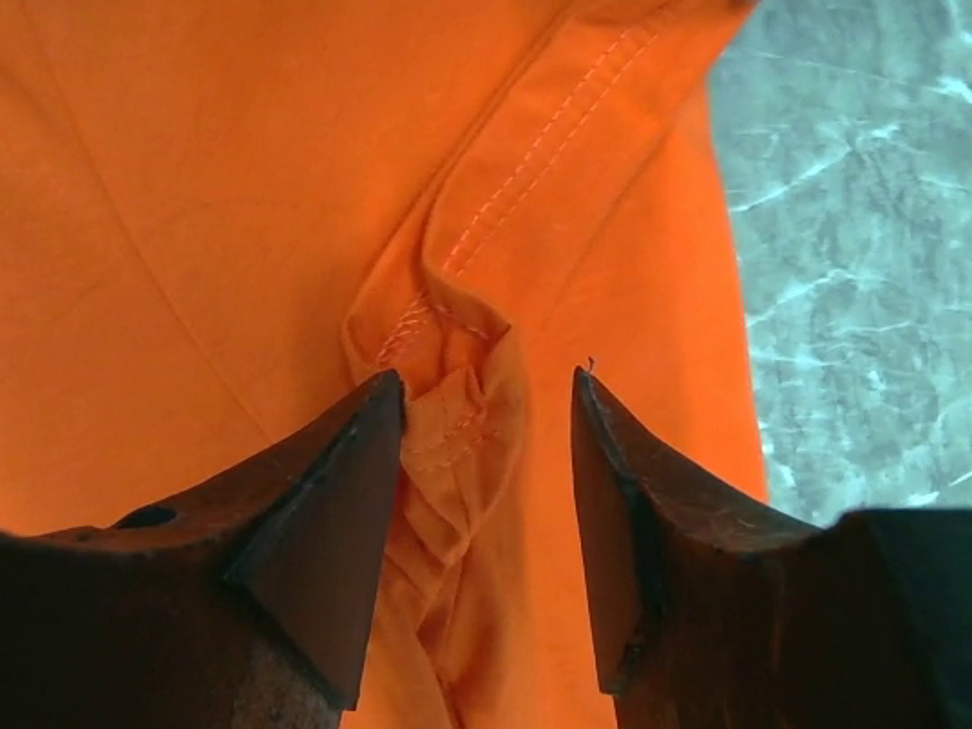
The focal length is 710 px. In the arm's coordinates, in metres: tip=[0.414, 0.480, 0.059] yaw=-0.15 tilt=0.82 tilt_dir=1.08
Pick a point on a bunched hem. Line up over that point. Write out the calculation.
Bunched hem: at (460, 397)
Where the gripper would land: (458, 371)
Error right in the image ≈ 0.001 m
Error up in the image ≈ -0.006 m
Image right, in the arm's axes = (cos(yaw), sin(yaw)) = (cos(-0.15), sin(-0.15)) = (0.989, -0.149)
Image up, in the arm's axes = (-sin(yaw), cos(yaw)) = (0.149, 0.989)
Move = error right · image right + error up · image up = 0.001 · (0.989, -0.149) + (-0.006) · (0.149, 0.989) = (0.000, -0.006) m
New position = tip + move = (0.414, 0.480) + (0.000, -0.006) = (0.414, 0.474) m
Length of the move = √(0.000² + (-0.006)²) = 0.006 m
Lined up before moving (within 0.02 m)? 0.006 < 0.02, so yes
